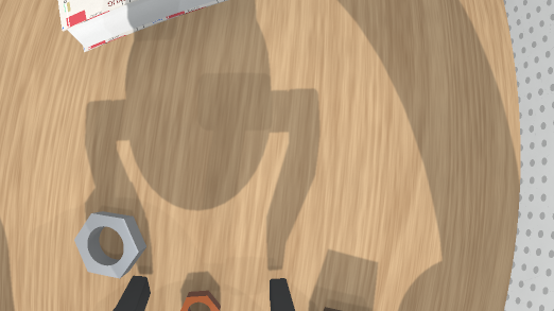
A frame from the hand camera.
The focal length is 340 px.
If I wanted my jaws lined up with the nut @ x=96, y=252, how far would I slide sideways?
Options: 6.2 centimetres to the right | 6.2 centimetres to the left
Answer:
6.2 centimetres to the left
Relative to where the hand is now, is pixel x=292, y=281 left or right?
Options: right | left
Answer:
right
How far does pixel x=93, y=122 sit to either side of the jaws?
Options: 6.9 centimetres to the left | 6.9 centimetres to the right
Answer:
6.9 centimetres to the left
How far forward of the tool tip is the nut @ x=96, y=252, along the tool axis (cm)?
Answer:
0.8 centimetres
how far forward along the gripper's pointing direction is pixel x=292, y=281 relative to the finger tips
Answer in cm.
Answer:
1.2 centimetres
Which direction, up or down in its own view, must the hand go to point right at pixel x=93, y=122?
Options: down | up
Answer:
up
